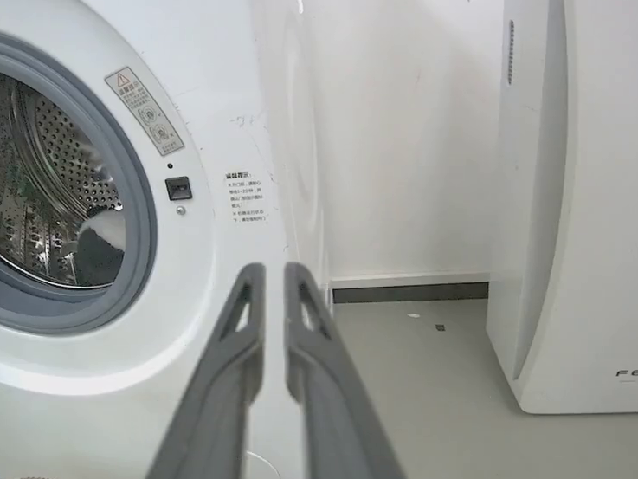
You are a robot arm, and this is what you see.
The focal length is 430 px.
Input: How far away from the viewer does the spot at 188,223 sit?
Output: Roughly 41.0 centimeters from the viewpoint.
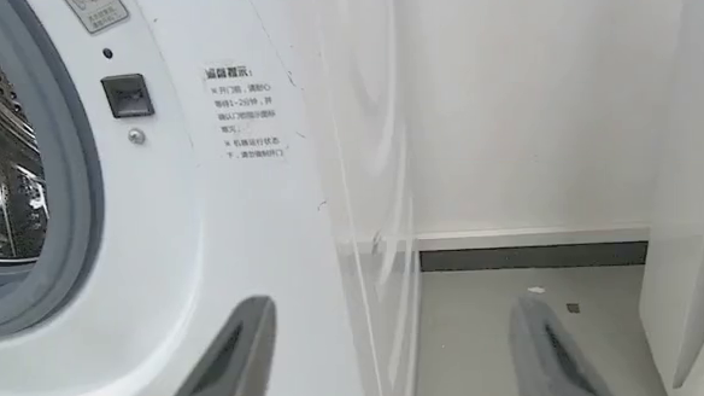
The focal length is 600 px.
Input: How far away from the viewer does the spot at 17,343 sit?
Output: Roughly 44.1 centimeters from the viewpoint.
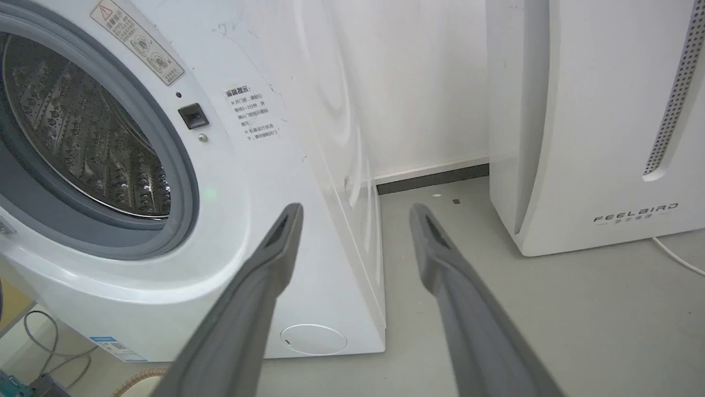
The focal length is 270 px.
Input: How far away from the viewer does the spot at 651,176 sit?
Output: Roughly 41.5 centimeters from the viewpoint.
